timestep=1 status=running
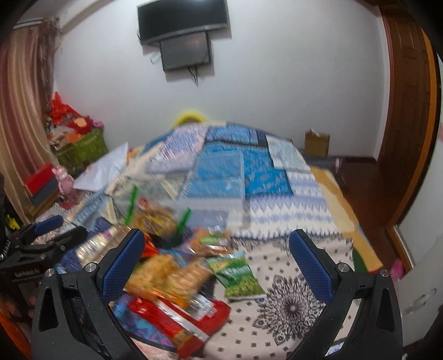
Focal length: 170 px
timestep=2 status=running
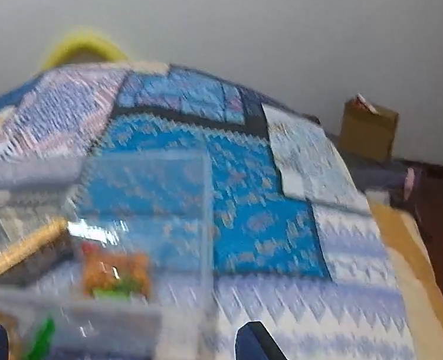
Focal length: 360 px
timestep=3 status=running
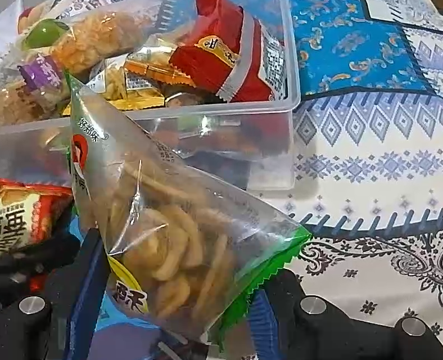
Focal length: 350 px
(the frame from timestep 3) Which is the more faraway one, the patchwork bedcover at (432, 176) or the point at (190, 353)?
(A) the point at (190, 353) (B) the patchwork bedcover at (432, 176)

(B) the patchwork bedcover at (432, 176)

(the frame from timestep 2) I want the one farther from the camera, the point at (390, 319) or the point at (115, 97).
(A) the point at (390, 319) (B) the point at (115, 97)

(B) the point at (115, 97)

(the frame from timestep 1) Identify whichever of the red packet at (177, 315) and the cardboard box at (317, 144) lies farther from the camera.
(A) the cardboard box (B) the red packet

(A) the cardboard box

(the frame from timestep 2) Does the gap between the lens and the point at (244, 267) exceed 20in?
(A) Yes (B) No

(B) No

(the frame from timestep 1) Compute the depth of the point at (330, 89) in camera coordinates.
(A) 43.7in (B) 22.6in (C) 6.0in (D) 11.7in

(A) 43.7in

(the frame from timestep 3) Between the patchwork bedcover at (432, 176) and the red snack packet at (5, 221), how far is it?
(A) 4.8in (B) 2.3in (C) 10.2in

(C) 10.2in

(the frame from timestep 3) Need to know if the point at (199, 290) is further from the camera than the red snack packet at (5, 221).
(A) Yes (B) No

(B) No

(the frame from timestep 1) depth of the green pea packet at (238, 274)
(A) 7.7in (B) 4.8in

(A) 7.7in

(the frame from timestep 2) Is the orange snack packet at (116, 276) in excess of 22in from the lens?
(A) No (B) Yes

(A) No

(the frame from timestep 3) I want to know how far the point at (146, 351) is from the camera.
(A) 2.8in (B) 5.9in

(B) 5.9in

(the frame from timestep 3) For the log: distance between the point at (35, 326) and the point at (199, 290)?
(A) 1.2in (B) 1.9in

(B) 1.9in

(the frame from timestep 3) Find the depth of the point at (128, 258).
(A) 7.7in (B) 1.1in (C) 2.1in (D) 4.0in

(D) 4.0in

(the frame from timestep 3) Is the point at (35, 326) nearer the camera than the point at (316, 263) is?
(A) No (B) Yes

(B) Yes

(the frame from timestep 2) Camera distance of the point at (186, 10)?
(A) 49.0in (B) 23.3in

(A) 49.0in

